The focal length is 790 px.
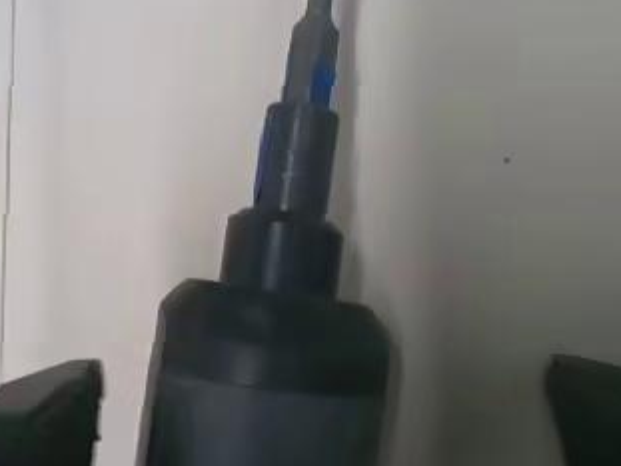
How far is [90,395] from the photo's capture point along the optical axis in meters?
0.102

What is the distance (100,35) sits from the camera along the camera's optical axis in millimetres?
159

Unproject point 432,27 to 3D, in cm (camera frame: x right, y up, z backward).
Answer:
(1.7, 2.9, -11.6)

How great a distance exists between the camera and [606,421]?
84 millimetres

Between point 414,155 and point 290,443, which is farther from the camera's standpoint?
point 414,155

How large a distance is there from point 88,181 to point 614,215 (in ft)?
0.322

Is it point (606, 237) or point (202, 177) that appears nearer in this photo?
point (606, 237)

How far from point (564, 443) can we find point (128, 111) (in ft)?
0.325

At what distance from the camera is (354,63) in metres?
0.121

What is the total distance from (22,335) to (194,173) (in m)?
0.054

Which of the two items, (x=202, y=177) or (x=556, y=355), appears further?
(x=202, y=177)

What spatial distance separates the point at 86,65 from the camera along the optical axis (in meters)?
0.160

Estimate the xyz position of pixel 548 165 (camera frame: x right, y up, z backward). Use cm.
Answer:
(3.1, 0.9, -10.5)

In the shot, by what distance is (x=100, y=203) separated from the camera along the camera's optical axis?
5.97 inches

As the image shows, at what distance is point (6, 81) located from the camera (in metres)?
0.175

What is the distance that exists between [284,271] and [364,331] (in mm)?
12

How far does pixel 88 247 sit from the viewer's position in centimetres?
15.2

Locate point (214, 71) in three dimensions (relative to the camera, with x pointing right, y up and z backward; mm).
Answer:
(-17, 27, -138)

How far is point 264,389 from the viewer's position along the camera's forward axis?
0.089m

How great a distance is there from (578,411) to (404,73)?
54 millimetres
